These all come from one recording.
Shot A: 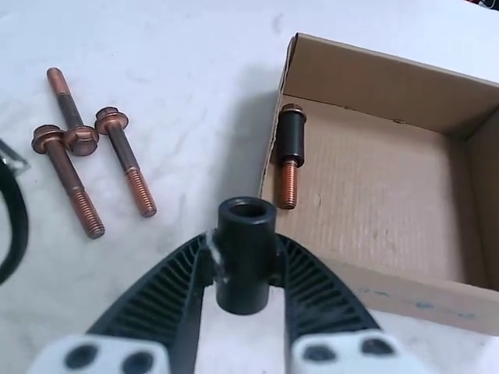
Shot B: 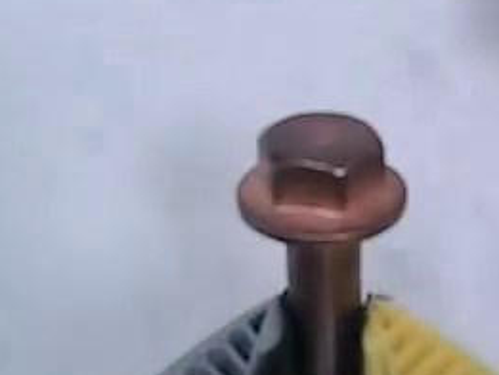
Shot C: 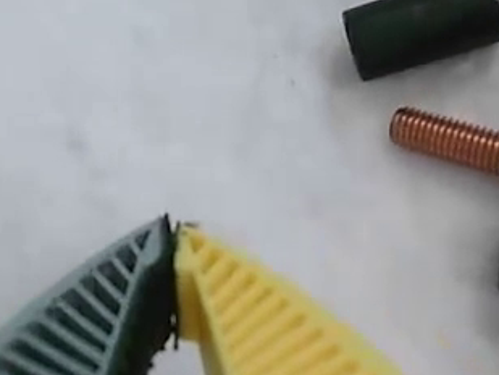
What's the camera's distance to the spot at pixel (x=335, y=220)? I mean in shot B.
roughly 10.5 cm
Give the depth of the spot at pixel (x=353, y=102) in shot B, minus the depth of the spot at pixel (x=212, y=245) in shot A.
4.1 cm
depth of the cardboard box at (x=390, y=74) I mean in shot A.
roughly 23.8 cm
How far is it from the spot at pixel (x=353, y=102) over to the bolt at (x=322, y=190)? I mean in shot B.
roughly 6.0 cm
